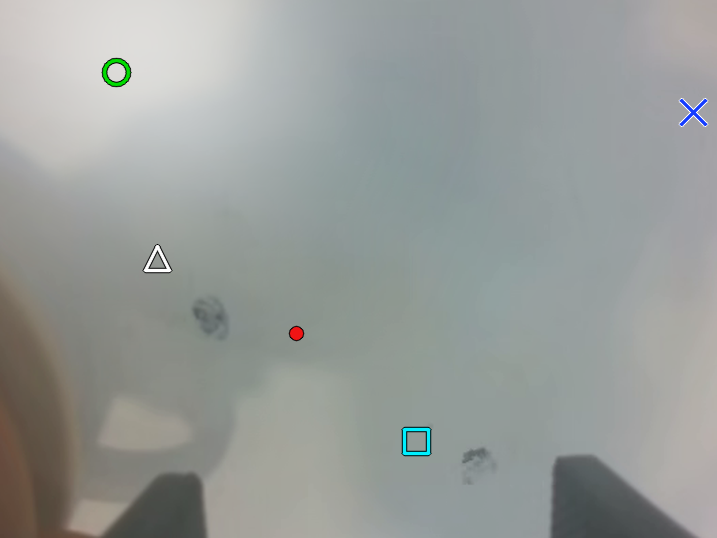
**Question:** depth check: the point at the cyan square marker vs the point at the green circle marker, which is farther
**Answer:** the point at the cyan square marker

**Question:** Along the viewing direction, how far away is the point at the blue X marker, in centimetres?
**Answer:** 20.2 centimetres

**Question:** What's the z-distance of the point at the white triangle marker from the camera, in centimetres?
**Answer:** 16.2 centimetres

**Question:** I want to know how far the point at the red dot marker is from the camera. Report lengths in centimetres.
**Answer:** 17.4 centimetres

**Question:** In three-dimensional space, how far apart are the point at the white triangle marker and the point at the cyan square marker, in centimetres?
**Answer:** 7.3 centimetres

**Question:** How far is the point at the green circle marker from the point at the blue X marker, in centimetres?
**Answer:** 13.4 centimetres

